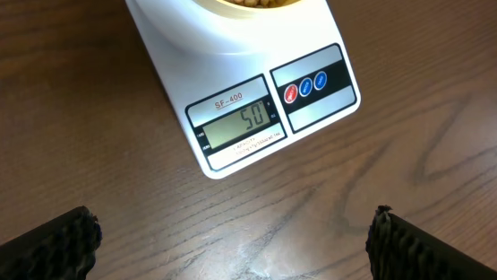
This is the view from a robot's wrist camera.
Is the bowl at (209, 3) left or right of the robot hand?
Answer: Left
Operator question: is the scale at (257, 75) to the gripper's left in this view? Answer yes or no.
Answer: No
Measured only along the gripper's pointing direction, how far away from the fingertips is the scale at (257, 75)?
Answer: ~15.1 centimeters
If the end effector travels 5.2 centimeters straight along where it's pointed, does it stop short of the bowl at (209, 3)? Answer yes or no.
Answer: Yes
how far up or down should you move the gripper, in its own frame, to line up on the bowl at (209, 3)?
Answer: 6.2 centimeters up
